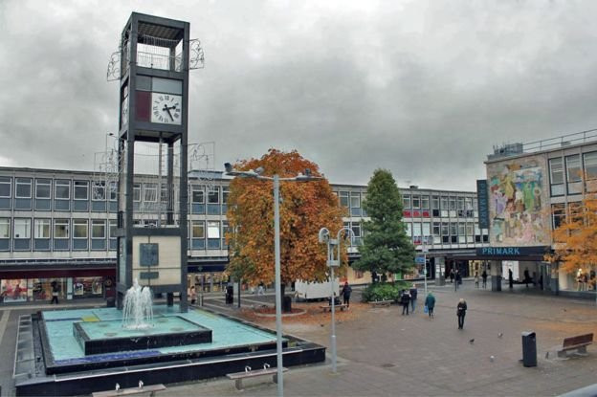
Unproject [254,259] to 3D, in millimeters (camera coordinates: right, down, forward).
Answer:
(-2818, 3964, 33688)

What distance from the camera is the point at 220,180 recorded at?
54.6 metres

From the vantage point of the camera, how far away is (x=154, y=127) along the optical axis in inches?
1355

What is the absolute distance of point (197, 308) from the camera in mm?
38938

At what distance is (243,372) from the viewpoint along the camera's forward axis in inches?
717

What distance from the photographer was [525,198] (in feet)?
160

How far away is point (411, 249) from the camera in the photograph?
152 feet

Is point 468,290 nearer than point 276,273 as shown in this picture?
No

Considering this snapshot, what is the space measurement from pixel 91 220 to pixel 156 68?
801 inches

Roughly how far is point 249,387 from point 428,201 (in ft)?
191

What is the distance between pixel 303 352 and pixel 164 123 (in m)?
20.3

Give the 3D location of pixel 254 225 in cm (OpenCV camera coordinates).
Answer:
(-290, 179, 3472)

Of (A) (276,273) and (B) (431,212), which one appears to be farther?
(B) (431,212)

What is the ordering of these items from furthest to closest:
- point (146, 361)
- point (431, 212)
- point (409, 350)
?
point (431, 212) → point (409, 350) → point (146, 361)

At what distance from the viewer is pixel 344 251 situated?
126ft

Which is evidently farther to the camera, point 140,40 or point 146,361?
point 140,40

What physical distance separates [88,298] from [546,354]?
134 feet

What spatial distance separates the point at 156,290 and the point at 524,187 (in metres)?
34.8

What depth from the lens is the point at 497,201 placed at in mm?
51656

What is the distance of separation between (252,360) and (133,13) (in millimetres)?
25539

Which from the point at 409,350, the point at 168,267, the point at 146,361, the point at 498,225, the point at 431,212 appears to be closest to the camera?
the point at 146,361

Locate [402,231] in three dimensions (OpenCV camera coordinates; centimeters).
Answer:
(922, 289, 4622)

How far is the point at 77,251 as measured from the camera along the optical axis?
48.3 metres
